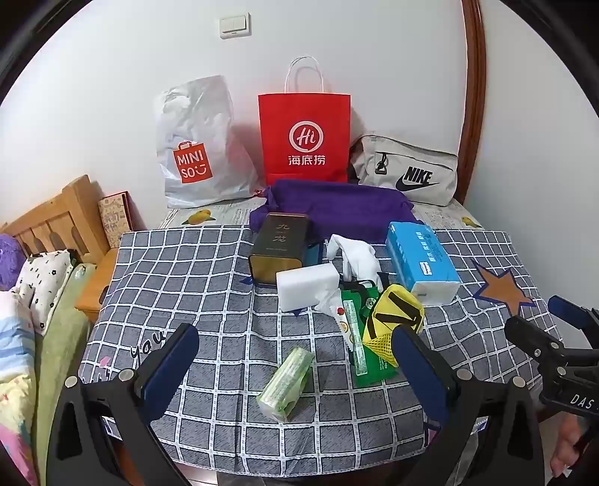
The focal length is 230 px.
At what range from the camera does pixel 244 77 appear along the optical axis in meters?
0.498

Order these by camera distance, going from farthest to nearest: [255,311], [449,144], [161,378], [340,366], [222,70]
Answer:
[449,144], [222,70], [255,311], [340,366], [161,378]

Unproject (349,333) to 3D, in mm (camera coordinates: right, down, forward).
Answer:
(68, 93, 274)

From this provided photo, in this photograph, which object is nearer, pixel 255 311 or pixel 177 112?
pixel 255 311

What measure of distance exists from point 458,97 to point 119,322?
1.128 m

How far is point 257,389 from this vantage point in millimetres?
231

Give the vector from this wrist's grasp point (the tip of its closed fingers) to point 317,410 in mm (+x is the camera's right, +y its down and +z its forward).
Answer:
(25, 131, 83)

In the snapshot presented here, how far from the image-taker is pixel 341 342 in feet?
0.912

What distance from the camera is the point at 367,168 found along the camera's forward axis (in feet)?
1.913

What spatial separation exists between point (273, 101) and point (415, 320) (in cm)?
54.5

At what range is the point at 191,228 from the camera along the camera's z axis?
17.60 inches

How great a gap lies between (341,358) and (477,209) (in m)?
0.804

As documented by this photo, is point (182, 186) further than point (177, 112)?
Yes

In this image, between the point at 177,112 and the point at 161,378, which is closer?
the point at 161,378

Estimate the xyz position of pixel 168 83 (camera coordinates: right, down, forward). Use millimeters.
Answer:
(-394, -547, 471)

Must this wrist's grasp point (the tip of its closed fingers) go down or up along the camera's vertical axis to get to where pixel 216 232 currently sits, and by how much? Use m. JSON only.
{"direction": "up", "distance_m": 0.090}

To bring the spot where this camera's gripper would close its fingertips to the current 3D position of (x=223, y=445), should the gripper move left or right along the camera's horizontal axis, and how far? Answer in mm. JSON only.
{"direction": "left", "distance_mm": 79}

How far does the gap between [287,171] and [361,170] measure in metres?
0.211

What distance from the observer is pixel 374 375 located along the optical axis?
0.244 m

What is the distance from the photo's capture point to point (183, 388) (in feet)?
0.752

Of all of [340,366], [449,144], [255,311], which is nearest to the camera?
[340,366]

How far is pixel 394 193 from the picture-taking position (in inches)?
21.91

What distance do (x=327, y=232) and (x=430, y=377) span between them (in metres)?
0.383

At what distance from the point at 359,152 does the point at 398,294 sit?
18.69 inches

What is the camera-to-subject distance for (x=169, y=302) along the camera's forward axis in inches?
12.90

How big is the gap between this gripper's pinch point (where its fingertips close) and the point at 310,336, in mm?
173

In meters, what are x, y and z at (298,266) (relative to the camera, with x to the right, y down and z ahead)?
(0.004, 0.010, 0.329)
